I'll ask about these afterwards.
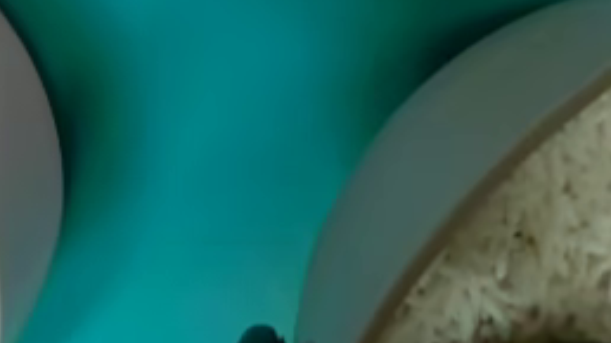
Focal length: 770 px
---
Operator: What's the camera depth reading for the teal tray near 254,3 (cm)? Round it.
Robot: Around 14 centimetres
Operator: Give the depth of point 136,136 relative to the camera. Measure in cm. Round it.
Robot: Around 15 centimetres
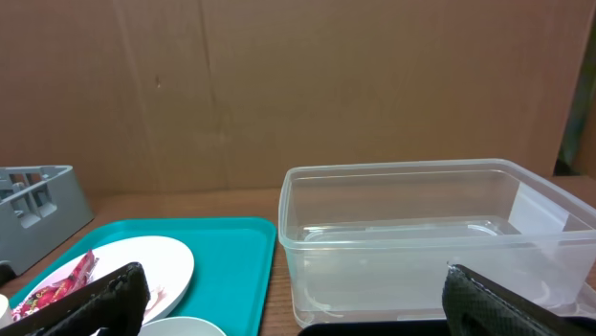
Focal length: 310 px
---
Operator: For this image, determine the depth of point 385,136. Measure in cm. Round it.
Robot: Around 61 centimetres
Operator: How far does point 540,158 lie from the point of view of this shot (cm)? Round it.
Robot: Around 62 centimetres
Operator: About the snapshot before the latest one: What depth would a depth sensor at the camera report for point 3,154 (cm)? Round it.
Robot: Around 12 centimetres
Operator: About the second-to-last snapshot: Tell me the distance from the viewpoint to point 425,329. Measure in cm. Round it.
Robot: Around 12 centimetres
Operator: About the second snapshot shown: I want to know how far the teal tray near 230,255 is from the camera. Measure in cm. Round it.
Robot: Around 44 centimetres
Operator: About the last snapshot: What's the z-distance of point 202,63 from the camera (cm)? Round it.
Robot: Around 56 centimetres
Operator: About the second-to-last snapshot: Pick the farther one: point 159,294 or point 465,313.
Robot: Point 159,294
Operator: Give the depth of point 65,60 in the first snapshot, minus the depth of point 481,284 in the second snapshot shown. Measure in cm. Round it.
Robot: 7 centimetres
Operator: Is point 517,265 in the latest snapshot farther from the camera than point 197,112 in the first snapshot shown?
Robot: Yes
